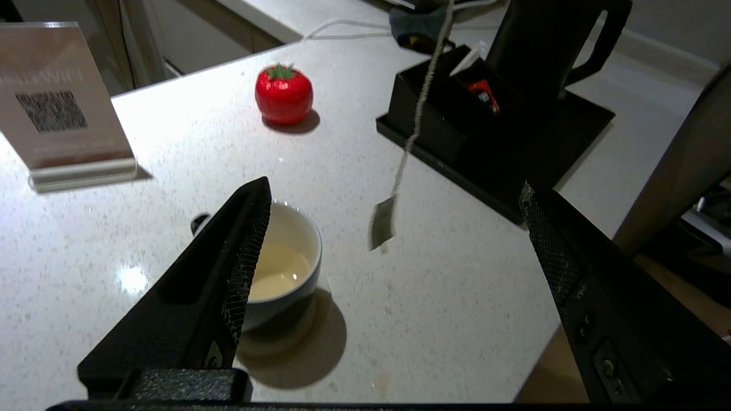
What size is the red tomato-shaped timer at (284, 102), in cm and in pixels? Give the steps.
Real size ≈ 7.6 cm
Edges: (284, 65), (284, 124)
Apparent size = 124 − 65 = 59 px
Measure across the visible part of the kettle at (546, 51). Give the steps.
Real size ≈ 17.7 cm
Edges: (489, 51), (610, 51)
Apparent size = 610 − 489 = 121 px
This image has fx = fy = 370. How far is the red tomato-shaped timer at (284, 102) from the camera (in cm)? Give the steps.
Depth = focal length × real size ÷ apparent size = 370 × 7.6 ÷ 59 = 47.7 cm
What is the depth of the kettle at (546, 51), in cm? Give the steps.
Depth = focal length × real size ÷ apparent size = 370 × 17.7 ÷ 121 = 54.1 cm
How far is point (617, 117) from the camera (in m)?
0.640
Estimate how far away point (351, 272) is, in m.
0.380
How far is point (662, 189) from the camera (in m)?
0.932
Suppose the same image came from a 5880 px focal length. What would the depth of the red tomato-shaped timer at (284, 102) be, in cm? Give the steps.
Depth = focal length × real size ÷ apparent size = 5880 × 7.6 ÷ 59 = 757.4 cm
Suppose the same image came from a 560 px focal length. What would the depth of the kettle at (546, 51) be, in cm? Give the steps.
Depth = focal length × real size ÷ apparent size = 560 × 17.7 ÷ 121 = 81.9 cm
